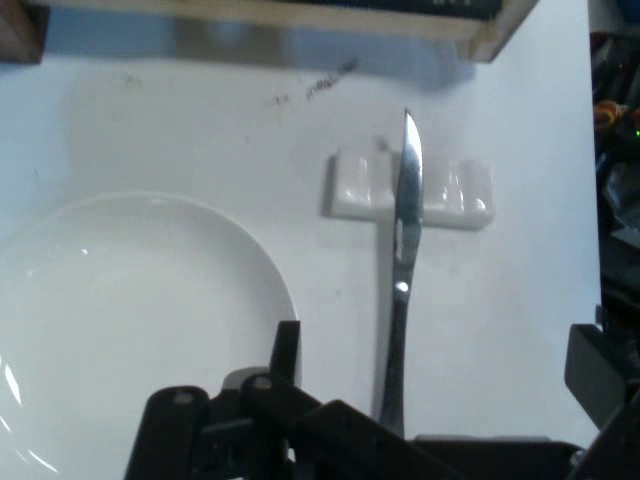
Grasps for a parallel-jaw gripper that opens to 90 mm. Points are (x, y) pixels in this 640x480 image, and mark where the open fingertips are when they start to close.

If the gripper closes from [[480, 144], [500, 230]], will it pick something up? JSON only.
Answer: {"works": false, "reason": "slips"}

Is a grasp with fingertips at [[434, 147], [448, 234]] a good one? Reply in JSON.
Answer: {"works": true}

